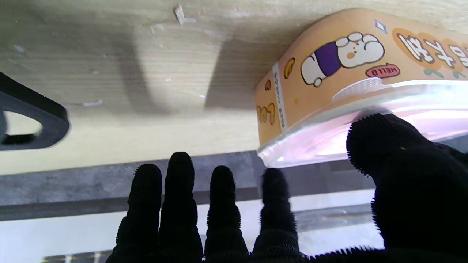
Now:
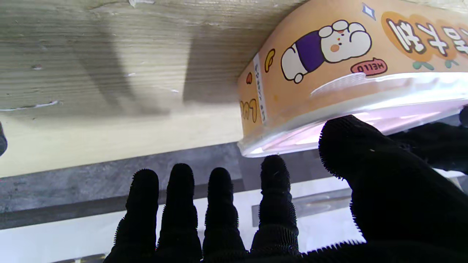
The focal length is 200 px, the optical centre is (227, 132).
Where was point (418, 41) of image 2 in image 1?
[427, 53]
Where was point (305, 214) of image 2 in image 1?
[320, 227]
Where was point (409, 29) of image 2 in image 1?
[418, 43]
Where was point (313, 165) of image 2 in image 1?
[330, 178]
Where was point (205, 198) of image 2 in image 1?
hidden
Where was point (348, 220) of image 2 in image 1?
[365, 236]
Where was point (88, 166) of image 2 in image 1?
[112, 166]
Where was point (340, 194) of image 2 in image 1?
[358, 210]
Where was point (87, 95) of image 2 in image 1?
[128, 97]
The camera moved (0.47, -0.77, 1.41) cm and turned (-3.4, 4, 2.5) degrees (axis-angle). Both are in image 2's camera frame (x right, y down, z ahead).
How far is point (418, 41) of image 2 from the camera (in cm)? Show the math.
In image 1: (427, 53)
Lens distortion: too large to triangulate
Depth ~ 8.3 cm
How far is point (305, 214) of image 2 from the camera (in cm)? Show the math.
In image 1: (320, 227)
Lens distortion: small
Corrected for the turn = (320, 227) rotated by (3.4, -4, -2.5) degrees = (305, 207)
Shift in y = 207 - 214 = -7 px, too small to triangulate
Depth ~ 37.8 cm
